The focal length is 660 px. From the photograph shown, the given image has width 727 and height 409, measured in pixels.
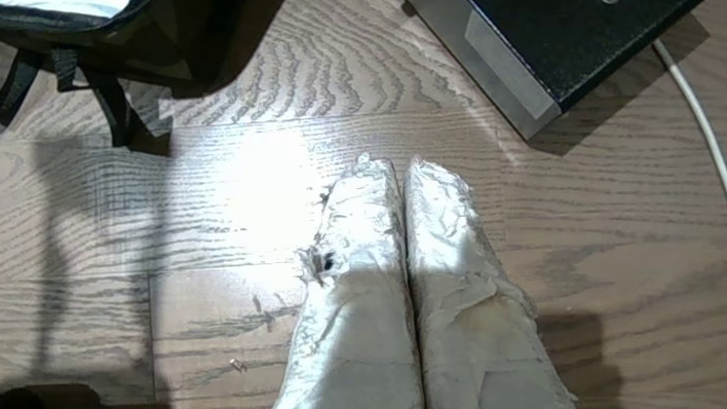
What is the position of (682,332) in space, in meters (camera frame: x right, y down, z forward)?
(0.283, 0.114, 0.594)

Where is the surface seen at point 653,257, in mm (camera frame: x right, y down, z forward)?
(259, 48, 600)

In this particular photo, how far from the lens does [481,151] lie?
0.61 m

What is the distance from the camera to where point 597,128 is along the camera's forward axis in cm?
61.3

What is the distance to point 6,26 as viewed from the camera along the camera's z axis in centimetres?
46.8

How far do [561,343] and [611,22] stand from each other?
0.28m

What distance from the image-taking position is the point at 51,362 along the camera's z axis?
60.6cm

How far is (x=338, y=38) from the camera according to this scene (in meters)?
0.63

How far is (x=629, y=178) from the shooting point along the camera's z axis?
0.61 m

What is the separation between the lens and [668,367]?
591 millimetres

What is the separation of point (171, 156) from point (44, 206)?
0.13 m

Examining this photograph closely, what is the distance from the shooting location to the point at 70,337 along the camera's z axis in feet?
1.99

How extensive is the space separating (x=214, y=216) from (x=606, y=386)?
387 mm

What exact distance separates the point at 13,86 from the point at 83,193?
0.407ft

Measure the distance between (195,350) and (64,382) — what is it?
12.8 cm

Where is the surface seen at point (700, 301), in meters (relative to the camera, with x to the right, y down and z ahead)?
(0.300, 0.087, 0.596)

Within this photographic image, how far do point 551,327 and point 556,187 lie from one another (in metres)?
0.13

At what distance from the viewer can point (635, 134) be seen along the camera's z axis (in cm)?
61.1
